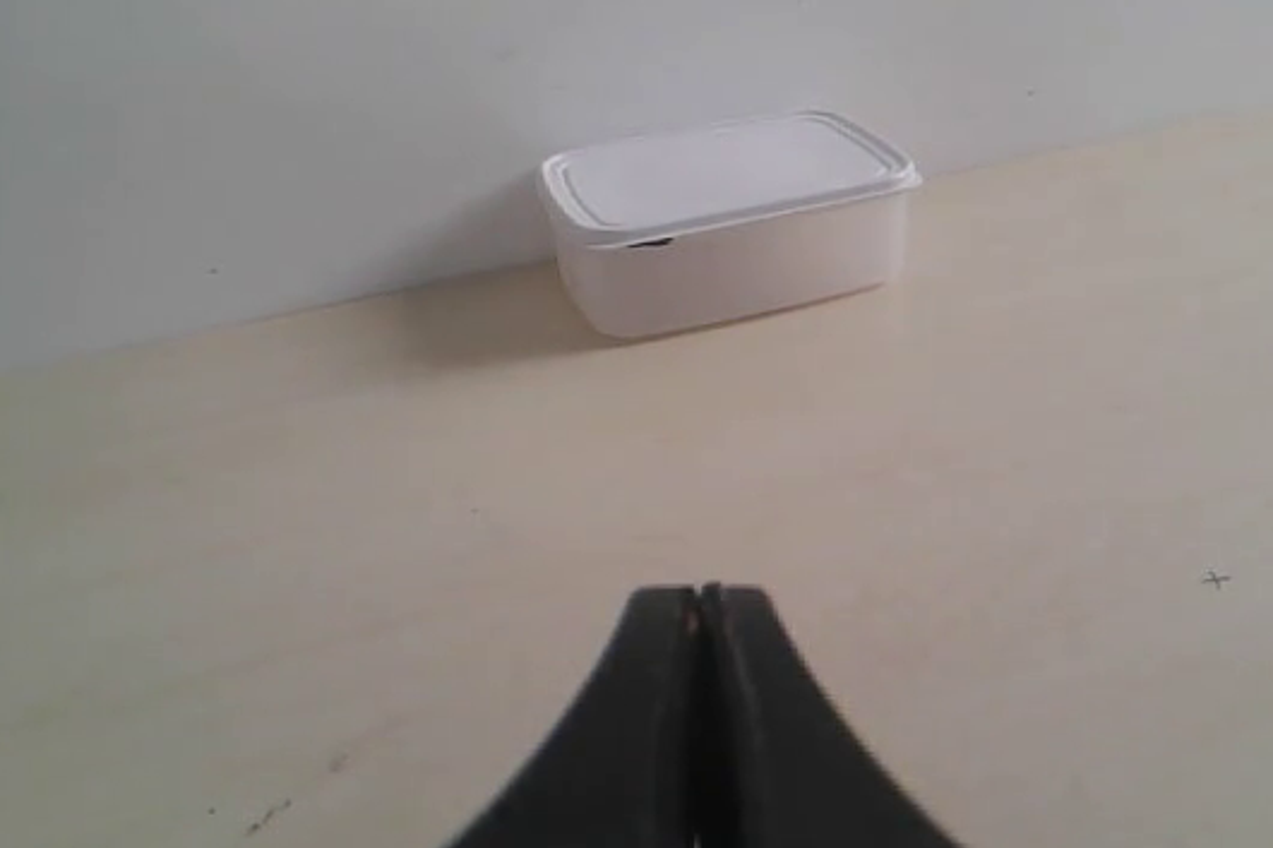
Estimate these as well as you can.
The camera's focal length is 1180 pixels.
[INFO] the white container at [726, 219] real-world length: 19.0cm
